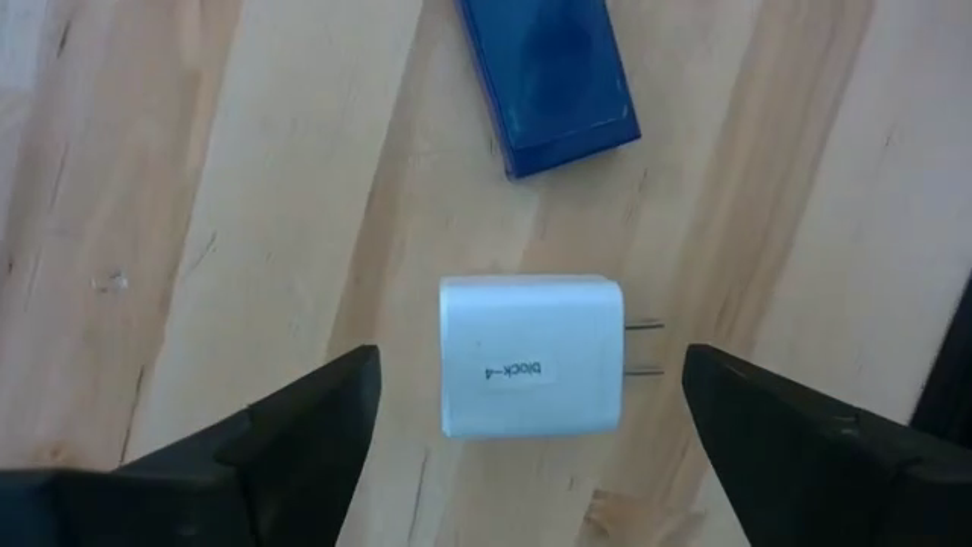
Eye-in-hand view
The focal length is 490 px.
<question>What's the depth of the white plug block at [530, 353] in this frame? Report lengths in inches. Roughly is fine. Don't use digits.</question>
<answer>four inches</answer>
